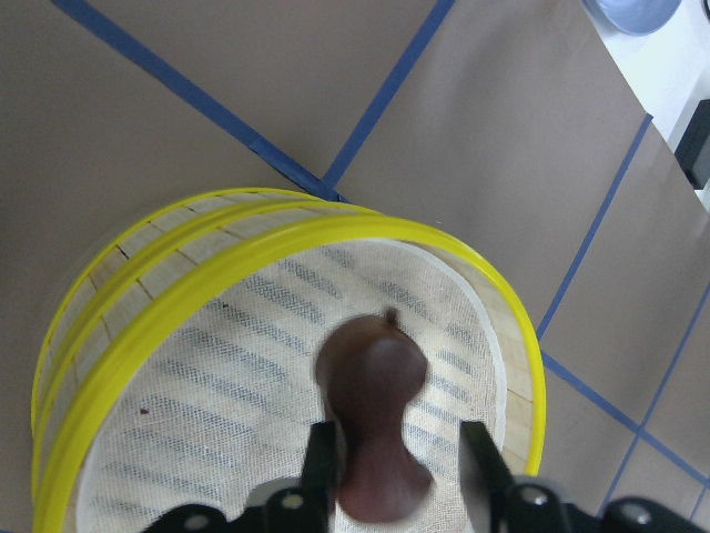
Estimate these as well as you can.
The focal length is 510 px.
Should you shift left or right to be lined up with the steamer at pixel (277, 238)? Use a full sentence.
With respect to the fingers, the steamer at pixel (277, 238) is located on the left.

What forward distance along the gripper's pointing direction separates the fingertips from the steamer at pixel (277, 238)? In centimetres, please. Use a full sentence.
The gripper's remaining advance to be level with the steamer at pixel (277, 238) is 1.9 cm.

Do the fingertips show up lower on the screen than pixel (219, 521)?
No.

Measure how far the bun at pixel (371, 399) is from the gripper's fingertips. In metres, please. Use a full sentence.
The bun at pixel (371, 399) lies roughly 0.020 m from the fingertips.

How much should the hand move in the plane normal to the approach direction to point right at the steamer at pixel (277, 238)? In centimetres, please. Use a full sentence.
Aligning the claw with the steamer at pixel (277, 238) in the gripper frame takes 3.9 cm left and 6.6 cm up.

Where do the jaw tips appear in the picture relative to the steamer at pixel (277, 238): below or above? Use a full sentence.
The jaw tips appear below the steamer at pixel (277, 238) in the picture.

